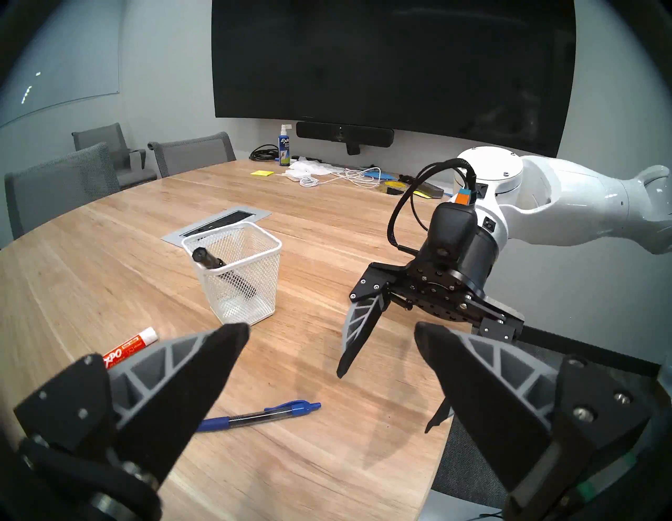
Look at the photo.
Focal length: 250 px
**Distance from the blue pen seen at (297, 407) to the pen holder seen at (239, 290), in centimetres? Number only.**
13.8

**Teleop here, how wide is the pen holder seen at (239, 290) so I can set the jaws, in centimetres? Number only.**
9.2

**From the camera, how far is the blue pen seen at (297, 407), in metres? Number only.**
0.235

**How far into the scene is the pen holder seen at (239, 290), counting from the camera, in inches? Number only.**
11.1

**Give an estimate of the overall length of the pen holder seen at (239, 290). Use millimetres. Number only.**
133

